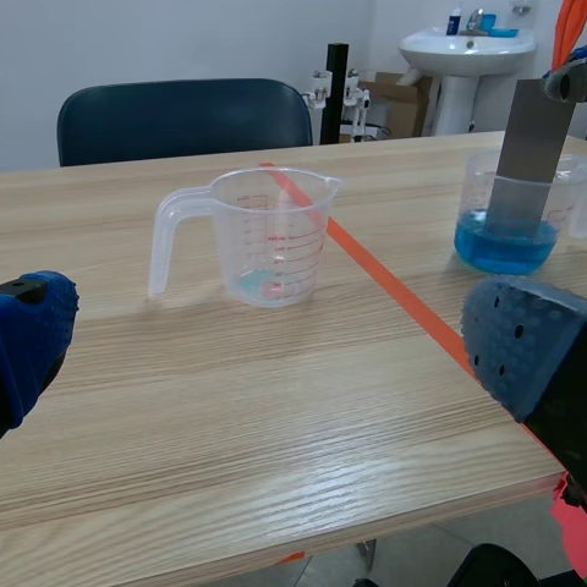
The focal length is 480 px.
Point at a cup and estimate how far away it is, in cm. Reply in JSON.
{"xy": [263, 236], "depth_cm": 32.4}
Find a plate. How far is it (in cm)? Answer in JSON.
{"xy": [531, 153], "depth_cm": 36.8}
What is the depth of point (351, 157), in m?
0.706
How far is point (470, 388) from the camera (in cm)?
29.7
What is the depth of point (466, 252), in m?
0.421
